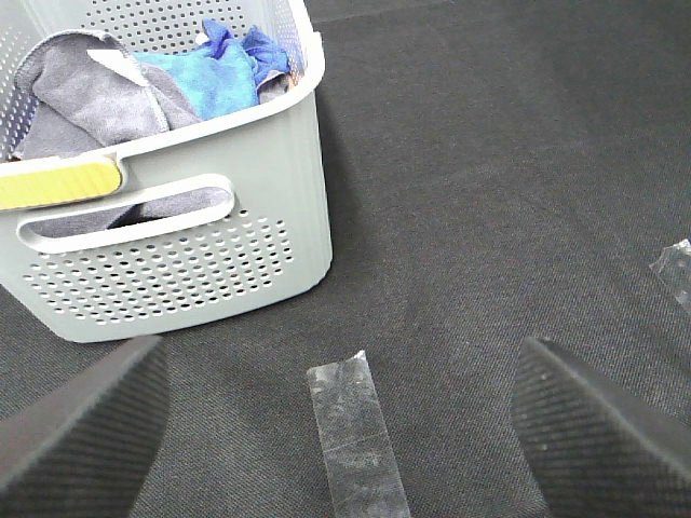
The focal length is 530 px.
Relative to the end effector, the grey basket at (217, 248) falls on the left.
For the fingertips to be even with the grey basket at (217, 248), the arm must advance 219 millimeters.
